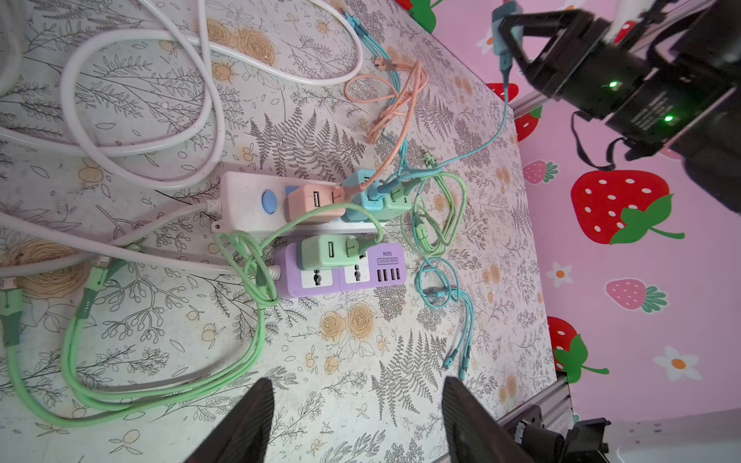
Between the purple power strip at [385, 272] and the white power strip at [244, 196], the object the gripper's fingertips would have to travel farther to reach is the purple power strip.
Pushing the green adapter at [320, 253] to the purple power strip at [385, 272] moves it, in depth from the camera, farther
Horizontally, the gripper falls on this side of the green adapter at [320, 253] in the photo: right
